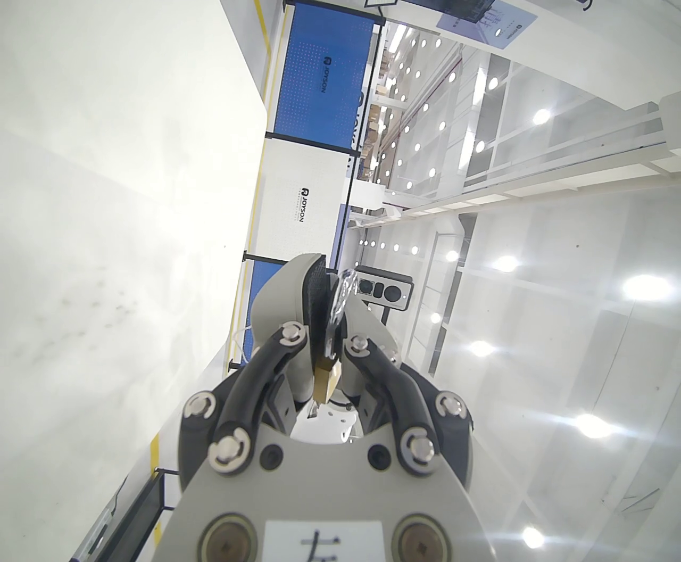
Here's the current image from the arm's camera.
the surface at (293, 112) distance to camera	2775 millimeters
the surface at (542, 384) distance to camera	5874 millimeters
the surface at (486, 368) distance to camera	7360 millimeters
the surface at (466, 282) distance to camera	8240 millimeters
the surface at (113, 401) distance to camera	250 millimeters
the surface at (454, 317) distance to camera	8584 millimeters
